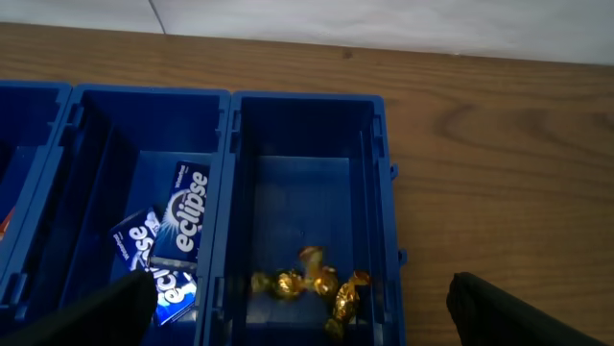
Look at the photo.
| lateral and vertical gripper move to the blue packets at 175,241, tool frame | 8.6 centimetres left, then 5.9 centimetres down |
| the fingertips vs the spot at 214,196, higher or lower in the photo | lower |
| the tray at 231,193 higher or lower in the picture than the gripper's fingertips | higher |
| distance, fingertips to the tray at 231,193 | 9.1 centimetres |
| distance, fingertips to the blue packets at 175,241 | 13.3 centimetres |
